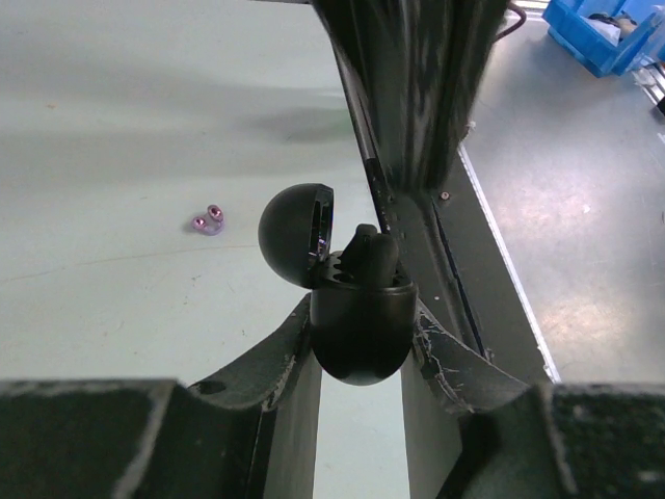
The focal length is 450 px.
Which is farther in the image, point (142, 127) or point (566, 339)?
point (142, 127)

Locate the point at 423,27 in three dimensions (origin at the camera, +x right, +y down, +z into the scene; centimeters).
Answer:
(1.7, -4.1, 8.1)

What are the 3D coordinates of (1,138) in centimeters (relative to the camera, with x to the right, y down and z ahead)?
(-32.9, -11.0, 47.2)

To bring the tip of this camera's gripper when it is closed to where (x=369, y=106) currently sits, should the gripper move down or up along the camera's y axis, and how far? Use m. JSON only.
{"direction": "up", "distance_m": 0.055}

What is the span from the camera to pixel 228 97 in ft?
1.797

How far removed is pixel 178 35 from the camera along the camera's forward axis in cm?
59.7

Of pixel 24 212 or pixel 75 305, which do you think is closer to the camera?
pixel 75 305

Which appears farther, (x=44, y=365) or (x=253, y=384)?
(x=44, y=365)

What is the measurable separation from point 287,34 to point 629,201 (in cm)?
51.0

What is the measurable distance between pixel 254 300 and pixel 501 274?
250 millimetres

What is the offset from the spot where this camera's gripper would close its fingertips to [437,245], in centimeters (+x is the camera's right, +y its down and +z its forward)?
(10.0, -2.3, 31.4)

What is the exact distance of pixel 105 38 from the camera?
1.883ft

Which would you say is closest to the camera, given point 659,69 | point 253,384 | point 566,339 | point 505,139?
point 253,384

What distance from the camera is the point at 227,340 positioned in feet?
1.269

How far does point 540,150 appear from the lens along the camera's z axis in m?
0.568

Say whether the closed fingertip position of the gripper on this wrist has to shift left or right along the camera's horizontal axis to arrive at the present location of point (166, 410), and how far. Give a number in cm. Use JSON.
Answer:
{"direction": "left", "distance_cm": 2.5}

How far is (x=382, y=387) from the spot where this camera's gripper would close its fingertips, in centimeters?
25.3

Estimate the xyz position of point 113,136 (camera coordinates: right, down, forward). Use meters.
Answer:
(-0.230, -0.119, 0.492)

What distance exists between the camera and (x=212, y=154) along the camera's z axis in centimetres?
49.6

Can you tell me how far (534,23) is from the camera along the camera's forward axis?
0.744 m

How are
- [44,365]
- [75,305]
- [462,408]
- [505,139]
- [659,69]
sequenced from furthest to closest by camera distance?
[659,69], [505,139], [75,305], [44,365], [462,408]

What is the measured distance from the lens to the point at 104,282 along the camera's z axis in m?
0.402

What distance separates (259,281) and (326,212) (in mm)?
325

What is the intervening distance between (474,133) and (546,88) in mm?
182

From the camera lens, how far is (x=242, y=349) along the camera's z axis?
0.384 metres

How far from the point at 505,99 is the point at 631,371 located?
1.296ft

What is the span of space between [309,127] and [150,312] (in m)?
0.277
